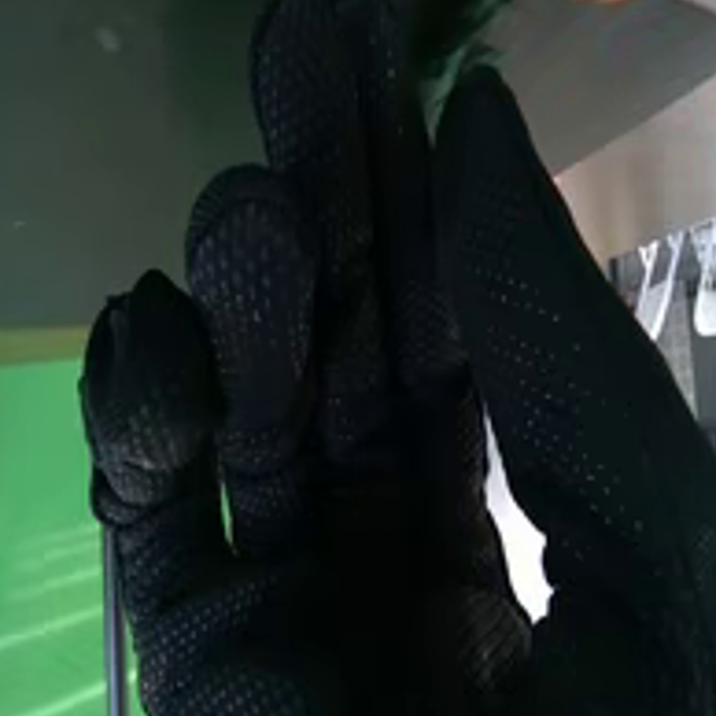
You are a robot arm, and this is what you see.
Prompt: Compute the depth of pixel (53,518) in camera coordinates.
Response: 1079 mm.

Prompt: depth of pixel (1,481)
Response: 1030 mm.

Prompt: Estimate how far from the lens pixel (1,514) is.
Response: 1028 mm.

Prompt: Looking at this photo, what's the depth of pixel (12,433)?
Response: 1046 mm.

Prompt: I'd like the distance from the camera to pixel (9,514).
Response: 1035 mm.

